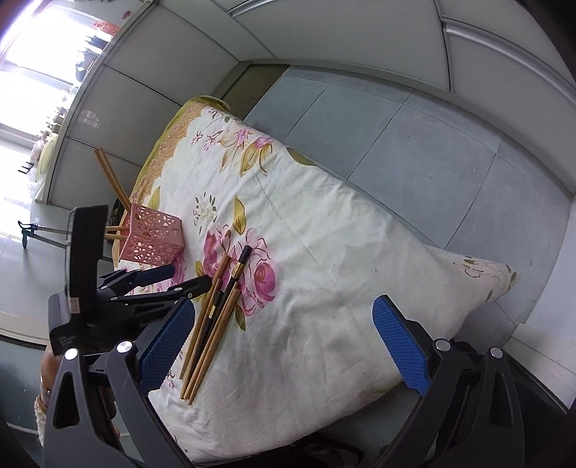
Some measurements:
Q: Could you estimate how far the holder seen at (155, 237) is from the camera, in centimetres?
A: 30.3 cm
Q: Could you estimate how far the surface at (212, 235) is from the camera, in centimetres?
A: 30.1 cm
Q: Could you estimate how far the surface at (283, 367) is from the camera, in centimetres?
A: 19.4 cm
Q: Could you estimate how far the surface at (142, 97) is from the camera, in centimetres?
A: 78.3 cm
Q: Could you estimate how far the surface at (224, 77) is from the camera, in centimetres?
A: 98.7 cm
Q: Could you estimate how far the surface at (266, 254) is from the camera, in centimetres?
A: 23.7 cm
